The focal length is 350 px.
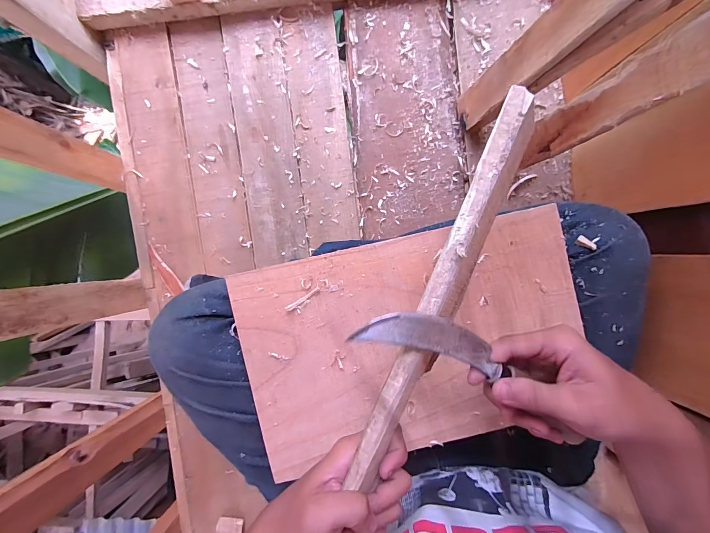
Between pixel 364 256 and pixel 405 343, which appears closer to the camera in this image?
pixel 405 343

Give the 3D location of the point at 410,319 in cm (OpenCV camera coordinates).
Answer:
(3.8, 3.6, 24.2)

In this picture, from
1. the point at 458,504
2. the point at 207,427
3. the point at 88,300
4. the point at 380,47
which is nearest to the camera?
the point at 458,504

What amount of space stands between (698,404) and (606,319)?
131mm

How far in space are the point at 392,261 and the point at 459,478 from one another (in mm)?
227

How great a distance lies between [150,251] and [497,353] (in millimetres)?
552

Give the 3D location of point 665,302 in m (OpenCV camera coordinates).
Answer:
(0.345, 0.040, 0.390)

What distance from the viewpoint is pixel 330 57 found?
55.4 cm

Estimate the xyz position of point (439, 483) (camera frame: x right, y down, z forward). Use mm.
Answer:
(86, 220, 356)

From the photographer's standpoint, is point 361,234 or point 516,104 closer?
point 516,104

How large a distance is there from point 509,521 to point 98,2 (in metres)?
0.84

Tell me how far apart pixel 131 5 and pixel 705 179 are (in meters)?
0.76

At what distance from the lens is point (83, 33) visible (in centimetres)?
53.6

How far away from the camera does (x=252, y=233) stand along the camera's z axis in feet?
1.89

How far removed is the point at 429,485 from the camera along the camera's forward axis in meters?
0.36

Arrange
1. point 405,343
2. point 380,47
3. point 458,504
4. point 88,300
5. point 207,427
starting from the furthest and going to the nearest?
point 380,47, point 88,300, point 207,427, point 458,504, point 405,343

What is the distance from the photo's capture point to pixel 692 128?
33.6 cm

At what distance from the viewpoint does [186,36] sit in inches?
21.98

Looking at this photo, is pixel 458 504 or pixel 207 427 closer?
pixel 458 504

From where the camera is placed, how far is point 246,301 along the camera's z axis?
336mm

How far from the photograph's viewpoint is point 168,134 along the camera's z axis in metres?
0.57

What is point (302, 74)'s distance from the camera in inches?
22.00

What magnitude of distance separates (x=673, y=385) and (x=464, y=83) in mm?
480
